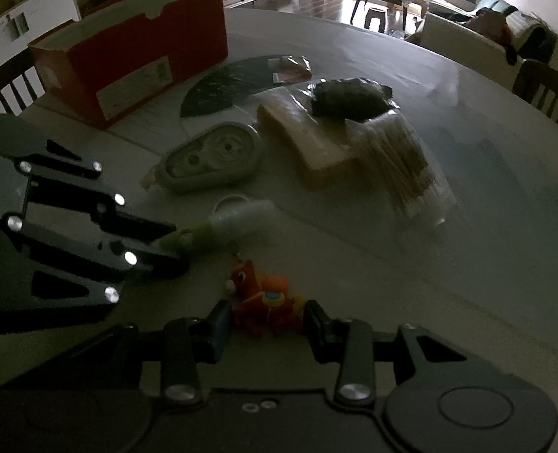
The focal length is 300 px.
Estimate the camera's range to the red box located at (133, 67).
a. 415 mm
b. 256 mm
b
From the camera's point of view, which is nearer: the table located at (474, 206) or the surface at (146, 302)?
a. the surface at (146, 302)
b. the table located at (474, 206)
a
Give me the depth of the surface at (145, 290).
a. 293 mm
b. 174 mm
b
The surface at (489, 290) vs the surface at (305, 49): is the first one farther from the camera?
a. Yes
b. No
b
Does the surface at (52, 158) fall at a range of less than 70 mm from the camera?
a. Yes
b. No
b
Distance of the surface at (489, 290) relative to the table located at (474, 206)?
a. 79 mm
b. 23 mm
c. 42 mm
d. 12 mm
a
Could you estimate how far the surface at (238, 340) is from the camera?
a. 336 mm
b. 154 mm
b
